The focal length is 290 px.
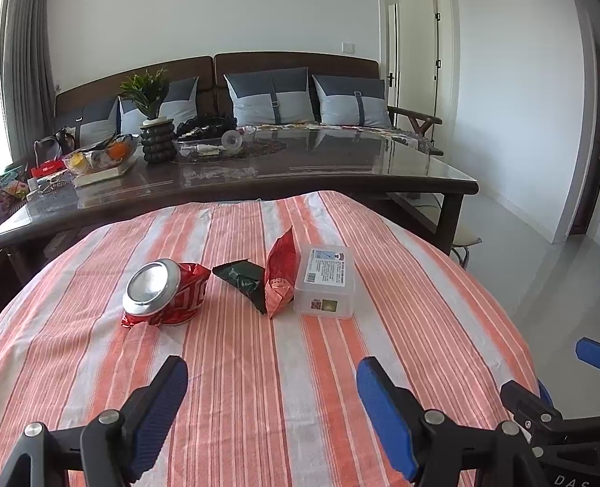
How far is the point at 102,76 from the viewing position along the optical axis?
1.522 metres

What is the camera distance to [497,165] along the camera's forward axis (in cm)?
203.6

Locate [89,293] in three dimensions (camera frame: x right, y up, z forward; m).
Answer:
(-0.265, -0.055, 0.283)

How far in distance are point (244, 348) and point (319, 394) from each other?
78mm

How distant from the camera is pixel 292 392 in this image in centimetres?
19.7

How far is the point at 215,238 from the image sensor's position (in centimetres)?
39.7

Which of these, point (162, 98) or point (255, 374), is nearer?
point (255, 374)

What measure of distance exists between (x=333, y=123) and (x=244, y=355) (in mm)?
1957

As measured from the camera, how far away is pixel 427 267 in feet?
1.122

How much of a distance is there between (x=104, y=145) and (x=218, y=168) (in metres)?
0.351

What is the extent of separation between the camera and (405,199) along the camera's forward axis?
103.6 cm

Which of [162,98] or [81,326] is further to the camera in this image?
[162,98]

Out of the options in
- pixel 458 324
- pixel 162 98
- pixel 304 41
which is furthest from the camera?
pixel 304 41

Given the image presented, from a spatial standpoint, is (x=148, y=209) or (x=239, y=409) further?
(x=148, y=209)

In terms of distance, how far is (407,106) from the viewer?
9.709ft

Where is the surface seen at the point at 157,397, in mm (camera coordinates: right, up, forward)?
(-46, -50, 75)

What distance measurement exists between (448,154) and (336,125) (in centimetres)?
151.6

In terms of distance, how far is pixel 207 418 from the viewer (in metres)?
0.171

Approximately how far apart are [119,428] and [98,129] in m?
2.142

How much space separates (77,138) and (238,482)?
217.2 centimetres

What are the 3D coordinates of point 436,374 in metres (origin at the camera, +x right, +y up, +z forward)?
(0.125, -0.111, 0.211)

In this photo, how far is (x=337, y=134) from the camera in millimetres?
1095

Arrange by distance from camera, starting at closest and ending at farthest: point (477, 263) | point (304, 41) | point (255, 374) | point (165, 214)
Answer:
point (255, 374) < point (165, 214) < point (477, 263) < point (304, 41)
